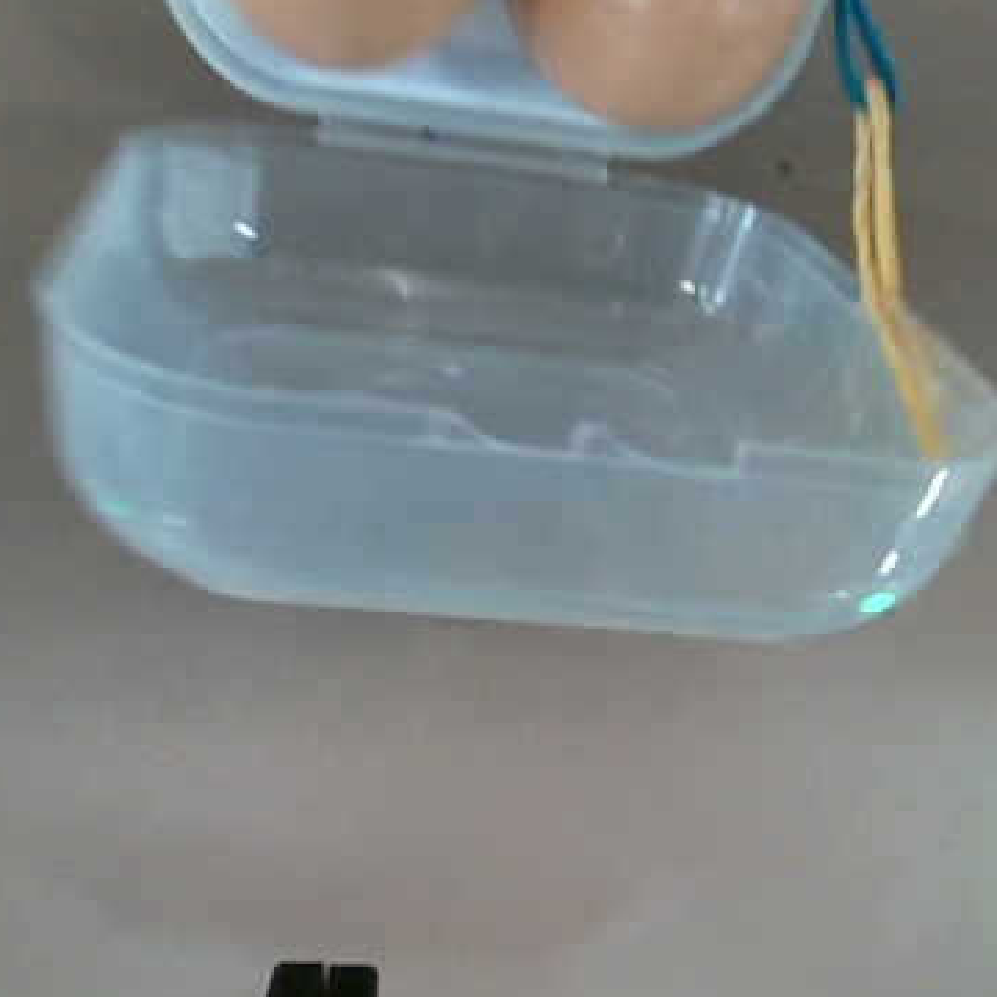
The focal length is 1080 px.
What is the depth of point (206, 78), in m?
0.19
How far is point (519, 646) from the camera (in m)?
0.30
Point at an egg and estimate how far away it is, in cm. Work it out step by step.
Pixel: (657, 37)
Edges: (524, 38), (793, 38)
Size in the image = 793 − 524 = 269 px
Physical size ≈ 3.8 cm
Depth = focal length × physical size / size in the image = 1080 × 3.8 / 269 = 15.3 cm
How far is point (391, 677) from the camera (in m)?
0.30
